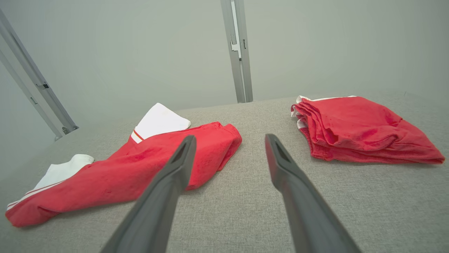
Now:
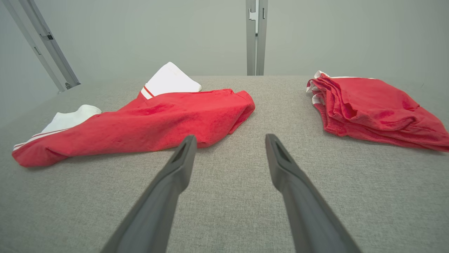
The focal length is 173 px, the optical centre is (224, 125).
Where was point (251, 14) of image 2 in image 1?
[233, 46]
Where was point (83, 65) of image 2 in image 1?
[79, 109]
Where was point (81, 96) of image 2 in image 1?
[75, 143]
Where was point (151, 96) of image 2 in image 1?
[140, 140]
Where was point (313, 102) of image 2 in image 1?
[299, 126]
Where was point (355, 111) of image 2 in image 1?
[337, 136]
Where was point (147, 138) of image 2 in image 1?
[136, 186]
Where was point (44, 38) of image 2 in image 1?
[40, 87]
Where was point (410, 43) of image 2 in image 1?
[387, 52]
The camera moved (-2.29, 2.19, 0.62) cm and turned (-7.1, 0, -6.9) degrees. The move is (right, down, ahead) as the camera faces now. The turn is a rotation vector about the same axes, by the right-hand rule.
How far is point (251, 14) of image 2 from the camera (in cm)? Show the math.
Match in image 1: (233, 46)
Lens distortion: small
Corrected for the turn = (233, 46) rotated by (7.1, 0, 6.9) degrees = (245, 20)
Shift in x = 245 - 251 = -6 px, too small to triangulate
Depth by eye ≈ 64.7 cm
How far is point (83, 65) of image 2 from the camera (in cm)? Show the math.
Match in image 1: (79, 109)
Lens distortion: too large to triangulate
Depth by eye ≈ 90.4 cm
